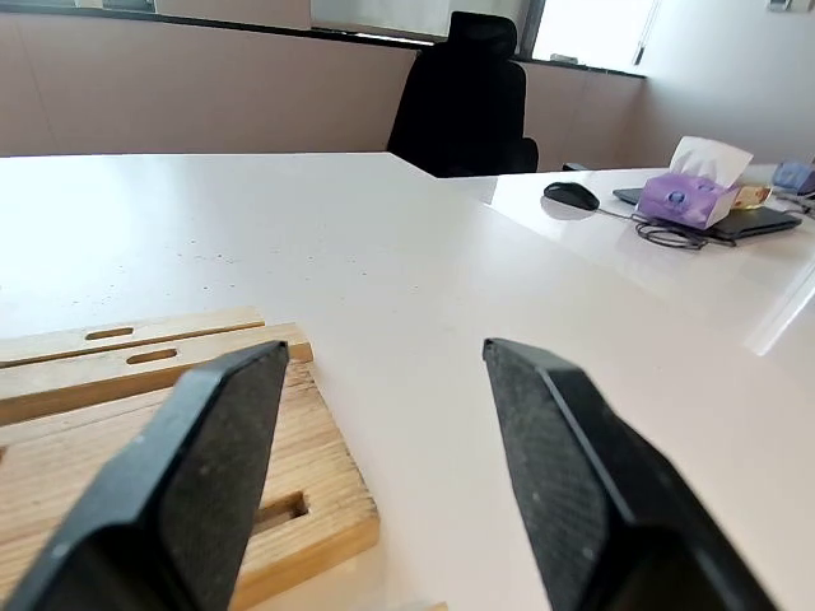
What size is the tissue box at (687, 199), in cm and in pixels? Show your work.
Physical size ≈ 14.3 cm
Edge pixels: (644, 189), (729, 210)
Size in the image = √((729 - 644)² + (210 - 189)²) = 88 px
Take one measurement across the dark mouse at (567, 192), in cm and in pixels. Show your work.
Physical size ≈ 9.4 cm
Edge pixels: (547, 187), (598, 201)
Size in the image = √((598 - 547)² + (201 - 187)²) = 53 px
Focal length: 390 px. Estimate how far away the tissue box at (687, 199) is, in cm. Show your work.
Distance from the camera = focal length · physical size / size in the image = 390 · 14.3 / 88 = 63.4 cm
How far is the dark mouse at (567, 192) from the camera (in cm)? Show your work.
Distance from the camera = focal length · physical size / size in the image = 390 · 9.4 / 53 = 69.2 cm
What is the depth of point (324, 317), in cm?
35.4
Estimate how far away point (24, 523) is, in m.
0.167
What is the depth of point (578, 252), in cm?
53.9
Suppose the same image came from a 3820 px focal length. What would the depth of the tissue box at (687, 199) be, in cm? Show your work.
Distance from the camera = focal length · physical size / size in the image = 3820 · 14.3 / 88 = 620.8 cm
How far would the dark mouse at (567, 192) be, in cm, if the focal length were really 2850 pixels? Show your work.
Distance from the camera = focal length · physical size / size in the image = 2850 · 9.4 / 53 = 505.5 cm
